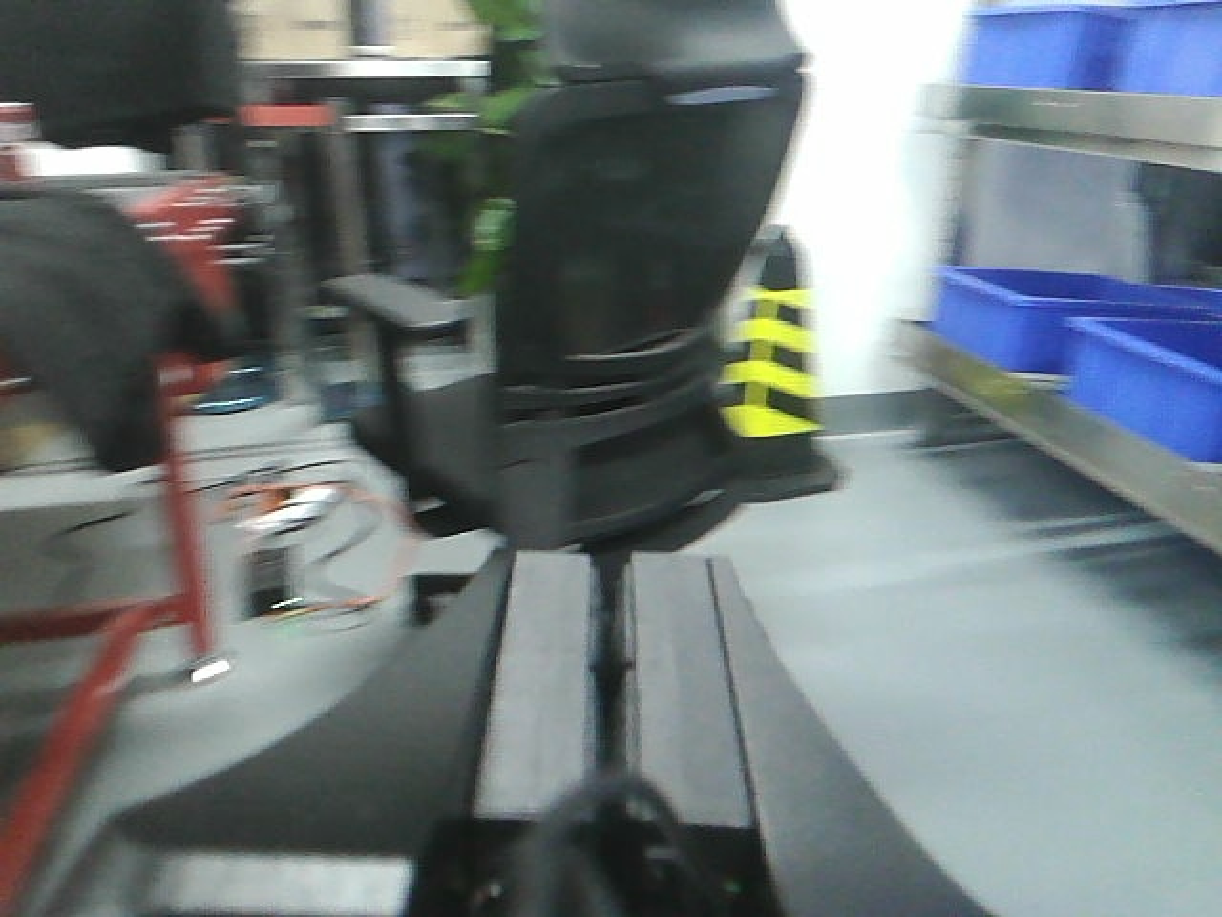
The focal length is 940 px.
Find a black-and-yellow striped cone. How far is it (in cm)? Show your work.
Location: (770, 371)
Endpoints: (758, 287), (790, 497)
Size in the image = sqrt((790 - 758)^2 + (497 - 287)^2) = 212 px
Physical size ≈ 49.4 cm
Depth = focal length * physical size / size in the image = 940 * 49.4 / 212 = 219.0 cm
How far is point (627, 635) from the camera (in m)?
0.10
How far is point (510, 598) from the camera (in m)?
0.10
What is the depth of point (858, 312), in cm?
235.4
